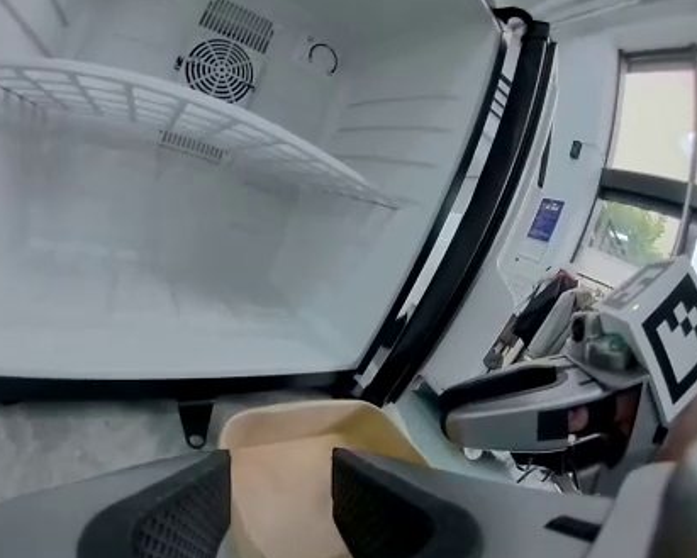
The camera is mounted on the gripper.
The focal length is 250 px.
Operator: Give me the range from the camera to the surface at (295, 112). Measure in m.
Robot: That's 0.327m.
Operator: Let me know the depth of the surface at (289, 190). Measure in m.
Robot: Approximately 0.369m.
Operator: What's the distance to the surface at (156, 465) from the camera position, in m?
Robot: The camera is 0.052m from the surface at (156, 465).
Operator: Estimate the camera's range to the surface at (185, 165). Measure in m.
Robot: Roughly 0.263m from the viewpoint.
